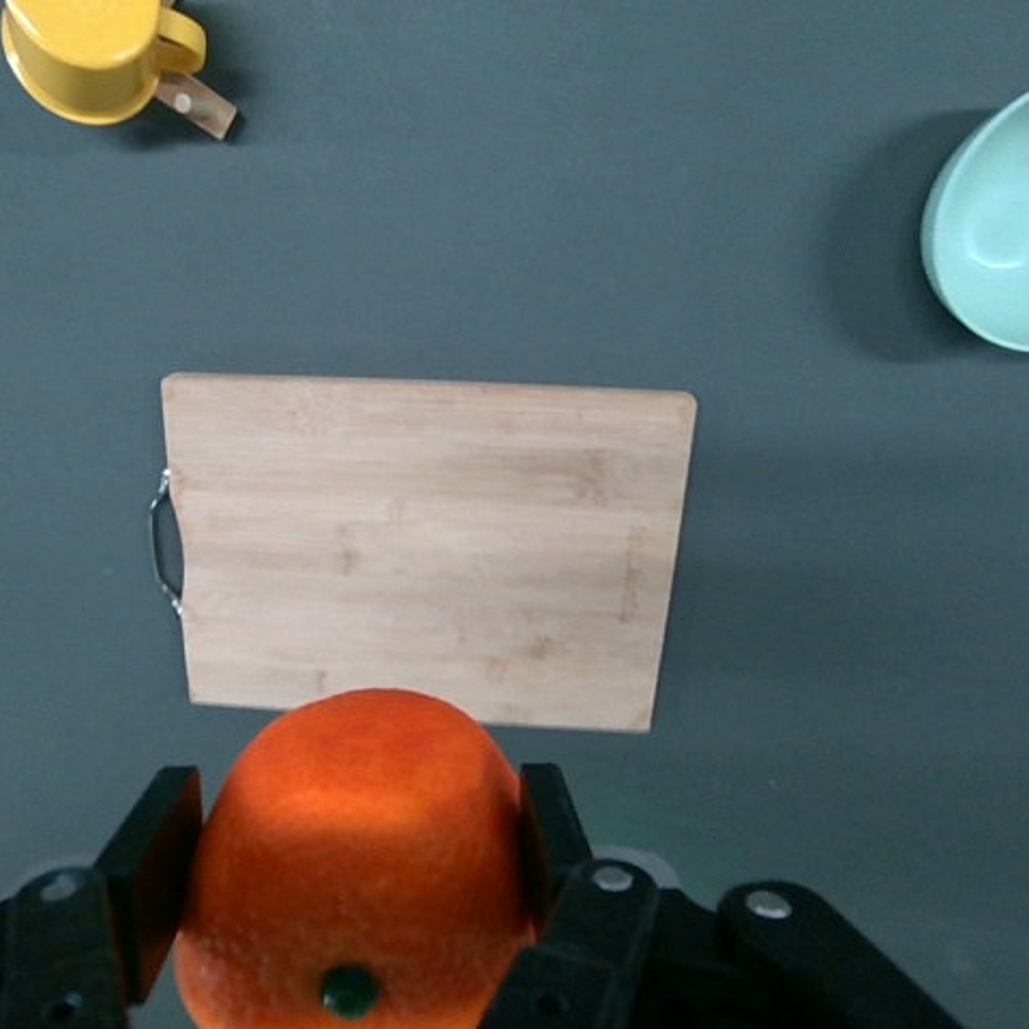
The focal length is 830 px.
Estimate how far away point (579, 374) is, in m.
0.511
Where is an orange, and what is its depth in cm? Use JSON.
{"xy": [356, 895], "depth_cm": 13.2}
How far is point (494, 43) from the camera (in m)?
0.453
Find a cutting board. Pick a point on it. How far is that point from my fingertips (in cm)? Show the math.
Where the fingertips would meet: pixel (361, 837), depth ≈ 16.4 cm
Cutting board: pixel (457, 541), depth ≈ 54.1 cm
Ahead = object depth - fingertip depth = 54.1 - 16.4 = 37.7 cm
Right of the fingertips ≈ 3.9 cm
Down from the fingertips ≈ -5.1 cm
Total distance = √(ahead² + right² + down²) = √(37.7² + 3.9² + (-5.1)²) = 38.2 cm
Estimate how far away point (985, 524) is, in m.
0.524
